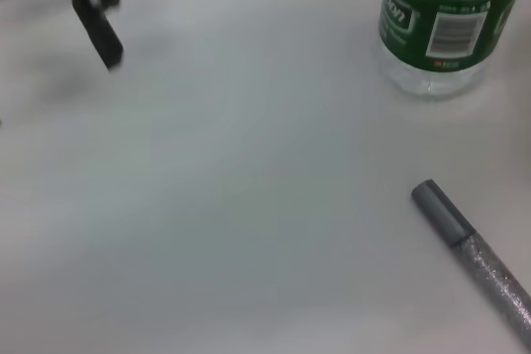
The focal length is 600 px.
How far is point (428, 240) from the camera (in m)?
0.286
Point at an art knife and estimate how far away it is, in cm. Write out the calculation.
Location: (481, 263)
Edges: (467, 274), (494, 253)
Span in the image = sqrt((494 - 467)**2 + (274 - 253)**2) = 34 px
True span ~ 1.5 cm
Distance from the camera = focal length * true span / span in the image = 600 * 1.5 / 34 = 26.5 cm
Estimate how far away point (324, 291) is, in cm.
28.2
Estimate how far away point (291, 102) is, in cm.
32.9
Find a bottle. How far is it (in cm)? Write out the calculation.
Location: (447, 10)
Edges: (379, 11), (510, 11)
Span in the image = 510 - 379 = 131 px
True span ~ 5.8 cm
Distance from the camera = focal length * true span / span in the image = 600 * 5.8 / 131 = 26.6 cm
